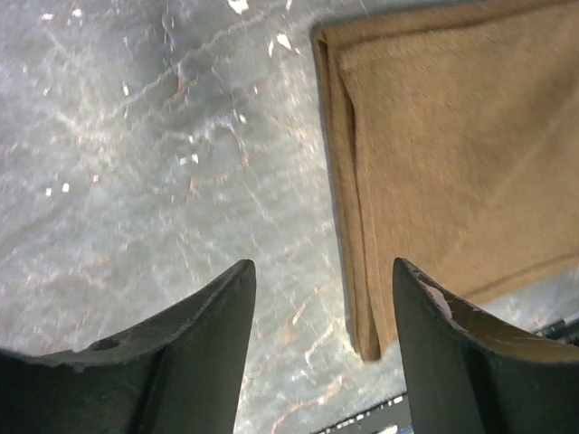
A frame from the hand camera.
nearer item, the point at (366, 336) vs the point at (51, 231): the point at (51, 231)
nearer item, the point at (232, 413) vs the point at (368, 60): the point at (232, 413)
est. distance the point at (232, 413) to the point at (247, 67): 14.9 centimetres
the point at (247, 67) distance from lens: 18.9 centimetres
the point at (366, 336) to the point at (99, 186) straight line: 20.7 centimetres
